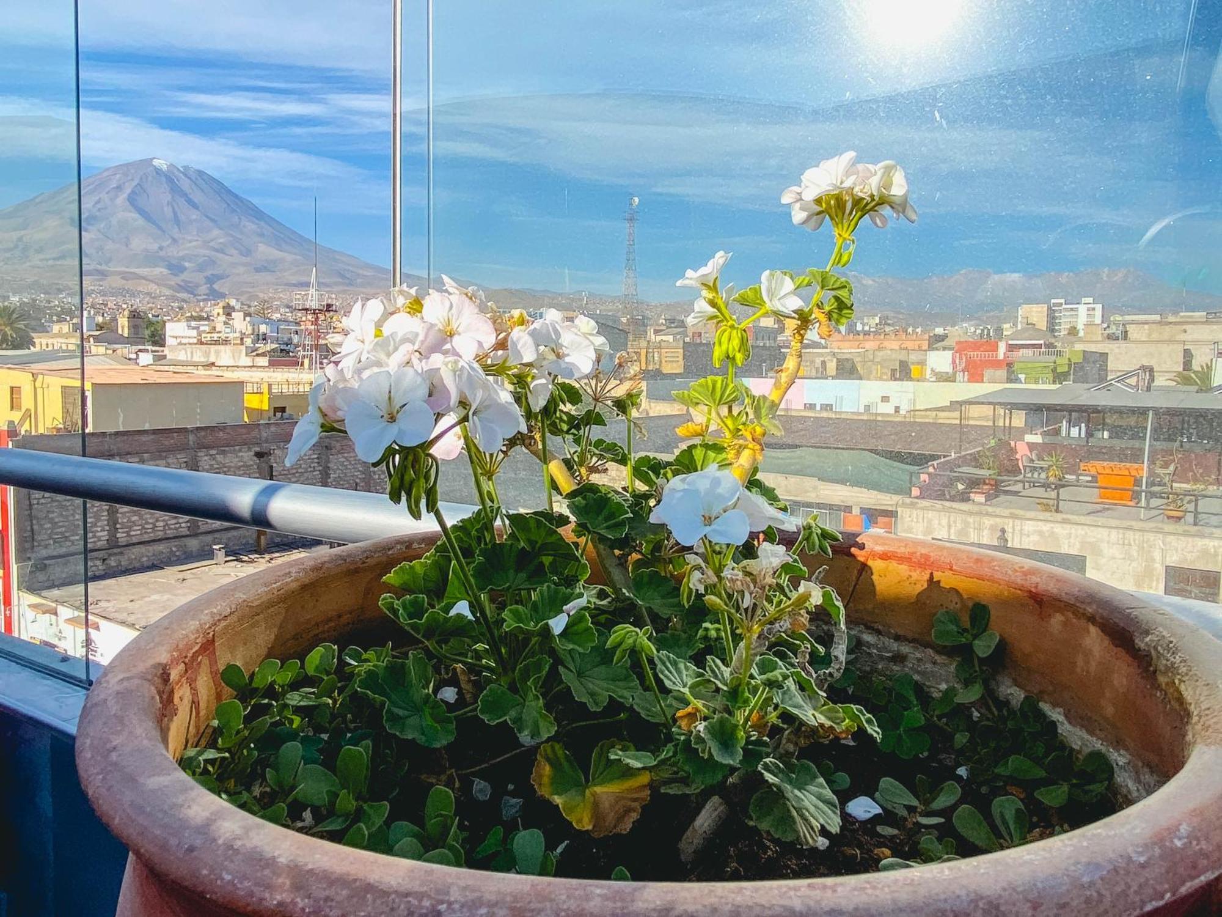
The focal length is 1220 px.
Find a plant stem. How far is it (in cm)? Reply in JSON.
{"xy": [474, 595], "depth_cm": 55.6}
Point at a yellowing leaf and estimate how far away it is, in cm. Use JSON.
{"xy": [594, 793], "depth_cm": 51.4}
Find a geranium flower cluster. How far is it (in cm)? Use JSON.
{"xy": [441, 373], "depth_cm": 50.7}
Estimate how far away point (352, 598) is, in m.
0.67
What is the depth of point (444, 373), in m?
0.51
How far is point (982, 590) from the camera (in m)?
0.62
